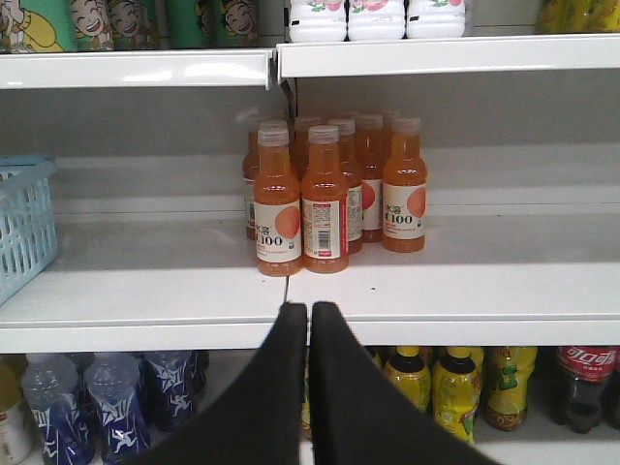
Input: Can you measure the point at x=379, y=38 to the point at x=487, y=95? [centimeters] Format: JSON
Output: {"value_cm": 35.3}
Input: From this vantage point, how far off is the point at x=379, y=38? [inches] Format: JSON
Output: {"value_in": 20.6}
